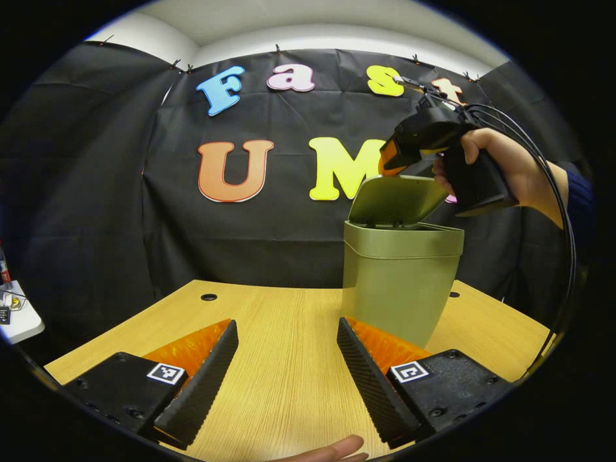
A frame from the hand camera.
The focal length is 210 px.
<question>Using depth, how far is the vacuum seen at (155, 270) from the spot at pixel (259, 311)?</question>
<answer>I can't tell, because I don't see any vacuum.</answer>
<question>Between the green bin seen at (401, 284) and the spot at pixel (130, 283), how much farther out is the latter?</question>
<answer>Around 31.2 cm, I think.</answer>
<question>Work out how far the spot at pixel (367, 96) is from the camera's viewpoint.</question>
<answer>72.5 cm.</answer>
